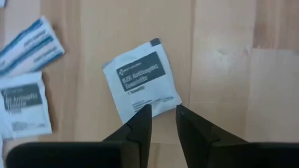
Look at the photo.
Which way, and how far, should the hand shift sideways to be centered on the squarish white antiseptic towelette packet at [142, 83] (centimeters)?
1.6 to the left
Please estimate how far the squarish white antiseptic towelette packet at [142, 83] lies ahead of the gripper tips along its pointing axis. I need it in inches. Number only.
0.7
